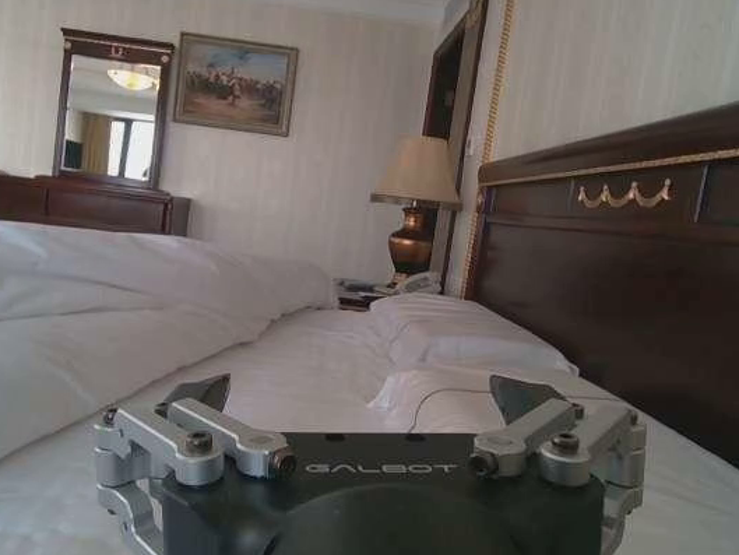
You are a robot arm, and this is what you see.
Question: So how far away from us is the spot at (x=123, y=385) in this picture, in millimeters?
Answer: The depth is 863 mm.

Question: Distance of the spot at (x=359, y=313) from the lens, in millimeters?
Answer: That's 2001 mm.

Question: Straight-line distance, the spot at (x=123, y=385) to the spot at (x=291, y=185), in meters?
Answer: Close to 3.048 m.

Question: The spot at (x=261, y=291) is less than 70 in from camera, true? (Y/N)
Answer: Y

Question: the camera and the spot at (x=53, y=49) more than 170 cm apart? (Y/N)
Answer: Y

